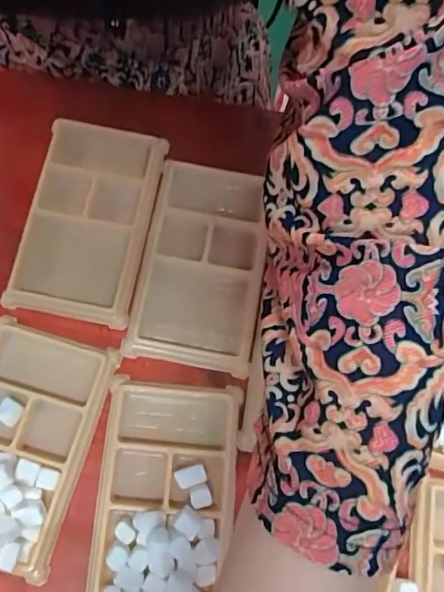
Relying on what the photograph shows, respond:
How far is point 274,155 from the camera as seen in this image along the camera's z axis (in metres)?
0.175

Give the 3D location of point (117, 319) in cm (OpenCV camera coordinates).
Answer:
(-6.5, 1.5, 30.2)

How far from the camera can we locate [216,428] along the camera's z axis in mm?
287

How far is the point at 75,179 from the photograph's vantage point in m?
0.323

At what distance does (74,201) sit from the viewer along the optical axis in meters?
0.320

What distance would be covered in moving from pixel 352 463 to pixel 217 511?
153mm

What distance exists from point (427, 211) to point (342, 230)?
0.079 ft

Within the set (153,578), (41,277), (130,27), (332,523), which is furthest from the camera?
(130,27)

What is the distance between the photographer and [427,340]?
0.143 metres

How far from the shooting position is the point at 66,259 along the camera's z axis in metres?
0.321

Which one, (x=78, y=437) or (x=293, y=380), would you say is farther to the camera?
(x=78, y=437)

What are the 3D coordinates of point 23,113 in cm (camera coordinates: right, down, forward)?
(-14.0, -12.7, 34.8)

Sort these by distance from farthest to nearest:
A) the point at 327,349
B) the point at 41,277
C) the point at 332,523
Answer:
the point at 41,277 → the point at 327,349 → the point at 332,523

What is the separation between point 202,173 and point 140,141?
4.7 cm

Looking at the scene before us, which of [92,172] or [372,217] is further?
[92,172]

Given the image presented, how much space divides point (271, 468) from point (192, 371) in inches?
6.08

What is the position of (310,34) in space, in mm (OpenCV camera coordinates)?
(27, -80, 164)

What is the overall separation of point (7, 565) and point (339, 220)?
0.233 meters

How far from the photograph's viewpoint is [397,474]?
13.6 cm

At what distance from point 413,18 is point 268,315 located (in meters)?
0.101

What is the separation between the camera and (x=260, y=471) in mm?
161

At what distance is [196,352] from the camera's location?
299mm

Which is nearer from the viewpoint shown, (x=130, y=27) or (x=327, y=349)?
(x=327, y=349)
